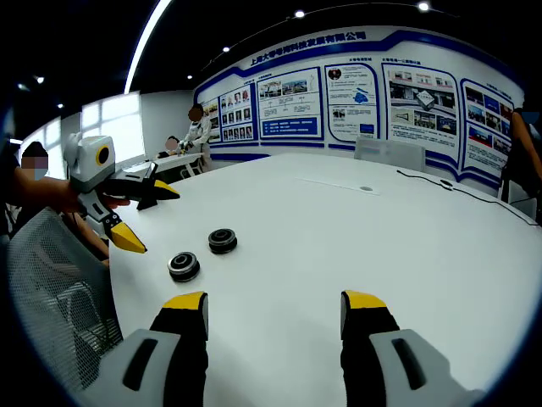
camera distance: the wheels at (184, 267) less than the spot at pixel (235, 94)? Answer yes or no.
yes
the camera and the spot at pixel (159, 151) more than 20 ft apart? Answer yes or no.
no
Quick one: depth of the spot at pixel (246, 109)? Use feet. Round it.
9
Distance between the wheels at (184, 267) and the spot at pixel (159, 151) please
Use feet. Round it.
15
